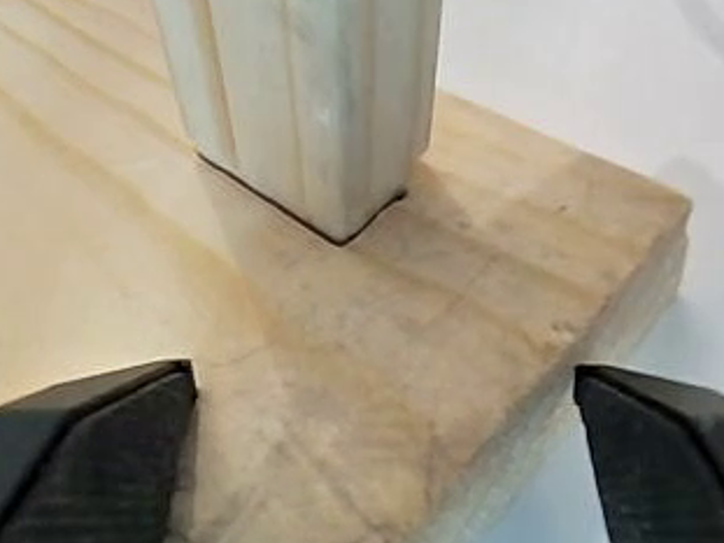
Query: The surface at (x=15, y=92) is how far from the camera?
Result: 15.9 cm
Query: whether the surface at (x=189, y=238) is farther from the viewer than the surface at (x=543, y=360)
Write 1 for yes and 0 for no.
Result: 1
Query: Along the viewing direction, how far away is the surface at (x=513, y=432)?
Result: 9.8 cm
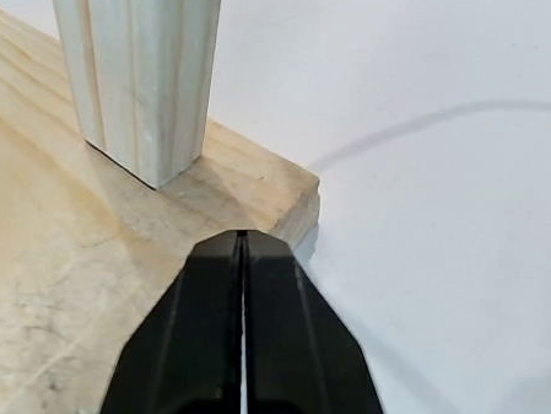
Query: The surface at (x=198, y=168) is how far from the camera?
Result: 12.1 cm
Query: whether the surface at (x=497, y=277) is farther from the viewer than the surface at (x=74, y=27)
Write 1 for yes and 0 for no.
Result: 1
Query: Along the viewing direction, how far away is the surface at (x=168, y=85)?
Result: 9.5 cm
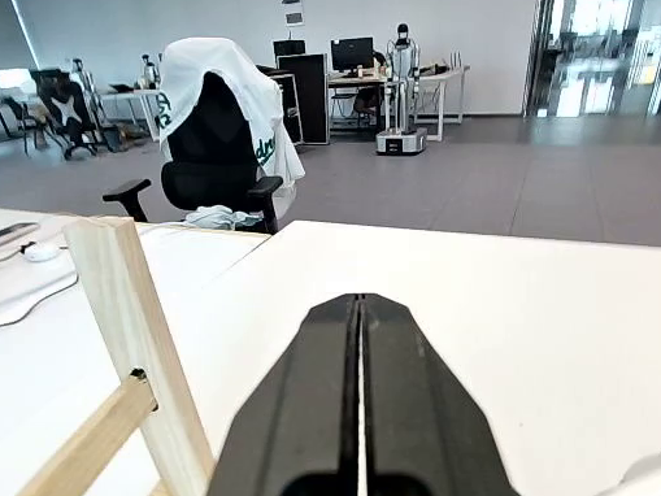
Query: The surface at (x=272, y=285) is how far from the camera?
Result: 52.4 cm
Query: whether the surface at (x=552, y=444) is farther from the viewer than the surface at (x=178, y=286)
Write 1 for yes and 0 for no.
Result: 0
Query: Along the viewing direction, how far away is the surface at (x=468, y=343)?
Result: 39.2 cm
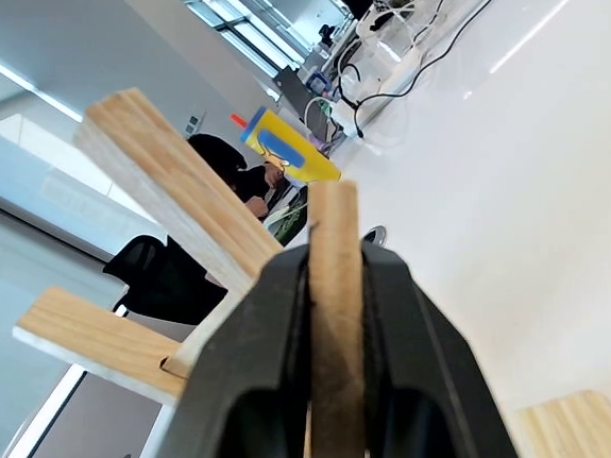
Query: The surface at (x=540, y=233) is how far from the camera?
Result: 20.1 cm
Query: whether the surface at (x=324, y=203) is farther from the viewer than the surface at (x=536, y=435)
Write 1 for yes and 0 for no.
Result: 0
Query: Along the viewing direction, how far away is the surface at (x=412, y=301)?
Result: 6.6 cm
